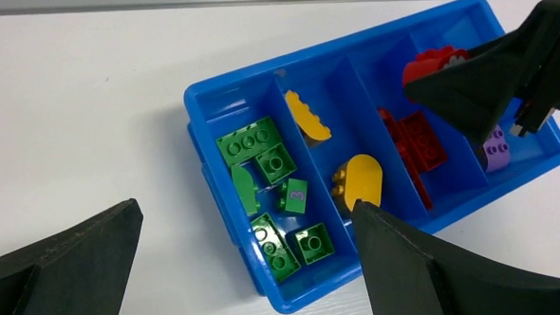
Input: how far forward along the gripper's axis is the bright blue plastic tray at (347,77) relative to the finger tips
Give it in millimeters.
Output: 232 mm
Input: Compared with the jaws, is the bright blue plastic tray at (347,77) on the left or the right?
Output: Right
